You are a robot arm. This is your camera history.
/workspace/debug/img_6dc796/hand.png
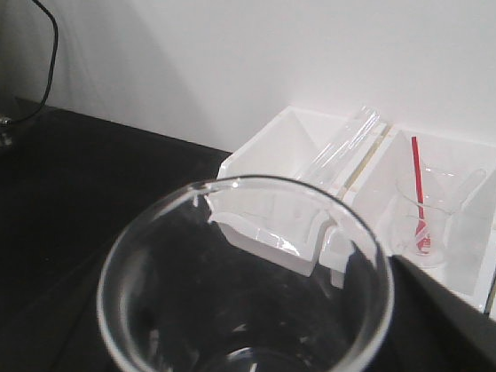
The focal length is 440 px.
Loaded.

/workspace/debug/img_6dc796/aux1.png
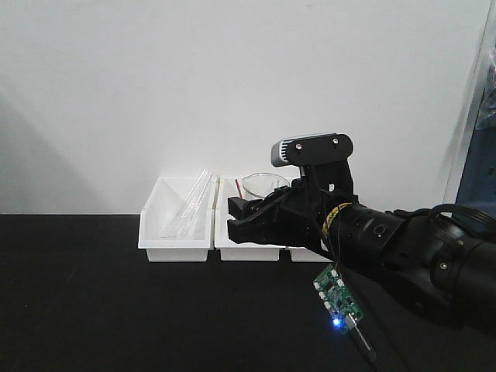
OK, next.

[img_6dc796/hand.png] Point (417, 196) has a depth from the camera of 57.4 centimeters.
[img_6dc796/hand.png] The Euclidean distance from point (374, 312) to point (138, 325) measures 5.1 centimeters.
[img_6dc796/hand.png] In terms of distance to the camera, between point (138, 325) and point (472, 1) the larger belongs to point (472, 1).
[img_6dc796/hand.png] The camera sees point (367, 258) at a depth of 10.6 centimeters.
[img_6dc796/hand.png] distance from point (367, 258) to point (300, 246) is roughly 2.3 centimeters
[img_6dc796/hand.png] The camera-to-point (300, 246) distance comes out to 12.5 centimeters.
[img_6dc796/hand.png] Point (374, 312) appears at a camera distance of 9.4 centimeters.
